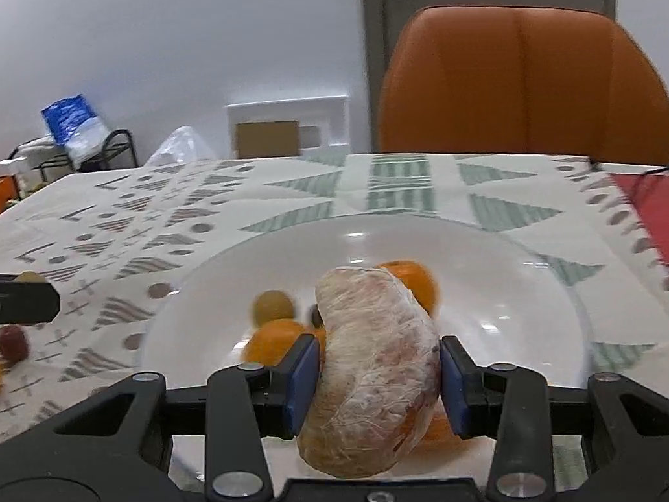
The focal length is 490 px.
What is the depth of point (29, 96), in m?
1.763
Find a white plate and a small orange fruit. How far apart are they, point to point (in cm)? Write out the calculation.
White plate: pixel (505, 305), depth ≈ 24.4 cm
Small orange fruit: pixel (422, 279), depth ≈ 24.6 cm
Gap in the image plane ≈ 4.5 cm
Depth gap = 24.6 - 24.4 = 0.2 cm
Straight-line distance = √(gap in the image plane² + depth gap²) = √(4.5² + 0.2²) = 4.5 cm
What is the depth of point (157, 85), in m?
1.717
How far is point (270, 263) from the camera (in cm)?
28.2
